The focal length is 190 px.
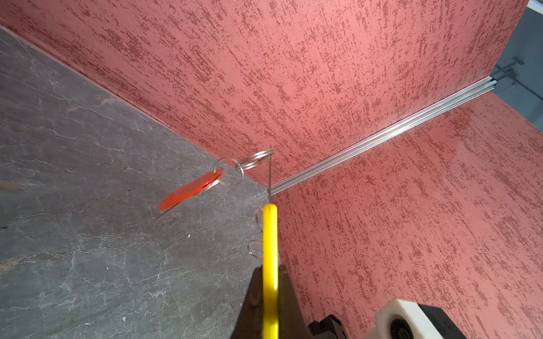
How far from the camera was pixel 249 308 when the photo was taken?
0.069m

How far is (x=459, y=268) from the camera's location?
57.2 cm

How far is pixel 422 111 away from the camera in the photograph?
75.0cm

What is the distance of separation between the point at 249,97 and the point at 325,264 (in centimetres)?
66.1

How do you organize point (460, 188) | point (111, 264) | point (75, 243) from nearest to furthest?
point (75, 243)
point (111, 264)
point (460, 188)

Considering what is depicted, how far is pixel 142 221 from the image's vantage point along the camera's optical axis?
1.293ft

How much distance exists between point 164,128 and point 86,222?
0.972 feet

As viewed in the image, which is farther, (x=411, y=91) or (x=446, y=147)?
(x=446, y=147)

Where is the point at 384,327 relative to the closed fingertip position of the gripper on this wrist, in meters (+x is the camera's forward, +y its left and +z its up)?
(0.053, -0.090, -0.064)

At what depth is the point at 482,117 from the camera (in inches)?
26.37

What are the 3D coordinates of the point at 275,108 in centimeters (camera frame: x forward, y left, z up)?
(59.7, -2.0, 17.4)

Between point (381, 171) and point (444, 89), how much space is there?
1.105ft

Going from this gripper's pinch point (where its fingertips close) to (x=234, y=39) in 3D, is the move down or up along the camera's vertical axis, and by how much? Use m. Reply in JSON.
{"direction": "up", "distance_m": 0.318}

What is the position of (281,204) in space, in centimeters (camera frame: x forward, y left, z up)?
(97.9, -6.0, -17.5)

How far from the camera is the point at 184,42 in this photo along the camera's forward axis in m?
0.409

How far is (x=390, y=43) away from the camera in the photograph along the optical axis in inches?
19.41

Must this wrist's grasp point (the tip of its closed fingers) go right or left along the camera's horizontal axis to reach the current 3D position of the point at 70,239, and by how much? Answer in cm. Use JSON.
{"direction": "left", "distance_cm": 30.4}

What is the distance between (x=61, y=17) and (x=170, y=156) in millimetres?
305

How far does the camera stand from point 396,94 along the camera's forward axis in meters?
0.648

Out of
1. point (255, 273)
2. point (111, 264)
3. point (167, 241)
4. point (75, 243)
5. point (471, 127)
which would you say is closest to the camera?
point (255, 273)

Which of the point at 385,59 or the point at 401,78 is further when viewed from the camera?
the point at 401,78

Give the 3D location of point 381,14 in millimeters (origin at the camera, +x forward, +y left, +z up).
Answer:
(431, -253, 326)

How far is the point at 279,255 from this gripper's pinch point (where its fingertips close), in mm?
861

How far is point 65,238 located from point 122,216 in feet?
0.274

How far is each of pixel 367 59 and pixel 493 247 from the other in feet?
2.038

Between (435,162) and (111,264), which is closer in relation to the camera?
(111,264)

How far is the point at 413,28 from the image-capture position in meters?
0.473
